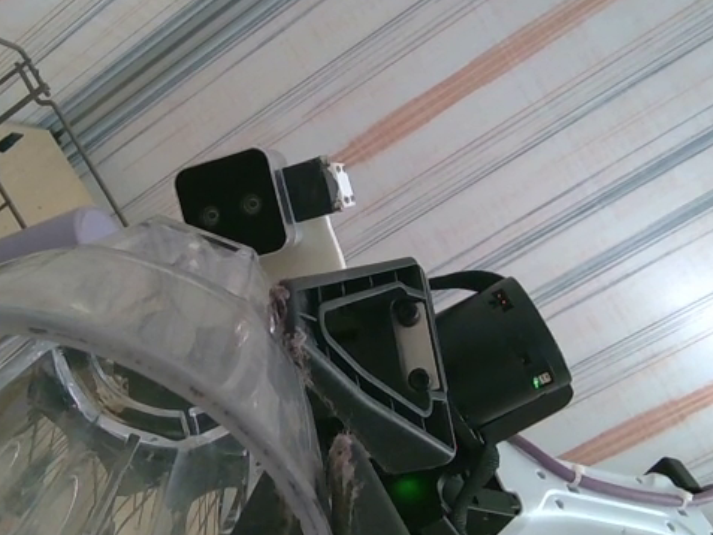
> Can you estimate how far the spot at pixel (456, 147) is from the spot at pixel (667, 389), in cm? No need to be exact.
44
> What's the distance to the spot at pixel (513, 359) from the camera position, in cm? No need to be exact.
27
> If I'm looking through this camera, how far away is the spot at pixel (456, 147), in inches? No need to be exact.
31
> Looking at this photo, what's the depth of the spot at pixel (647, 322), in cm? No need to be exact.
81
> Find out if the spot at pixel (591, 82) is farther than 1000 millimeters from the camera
No
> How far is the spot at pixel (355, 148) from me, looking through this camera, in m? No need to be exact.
0.80
